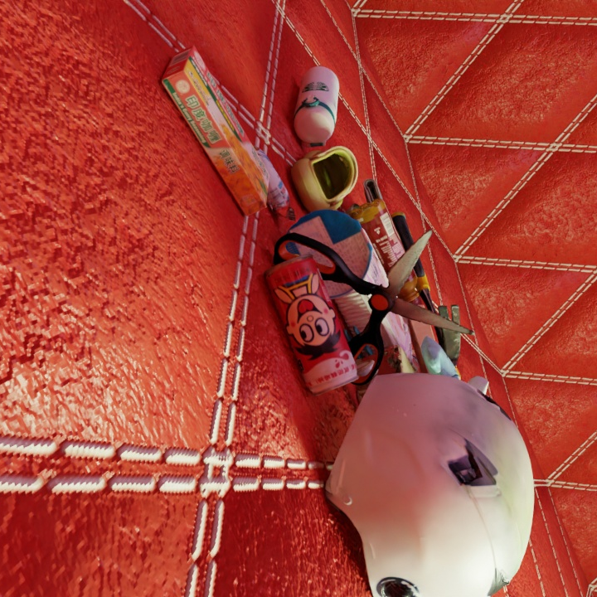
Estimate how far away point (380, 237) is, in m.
1.24
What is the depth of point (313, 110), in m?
1.17
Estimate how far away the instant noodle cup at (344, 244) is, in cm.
87.8
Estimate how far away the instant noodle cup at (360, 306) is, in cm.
102.7
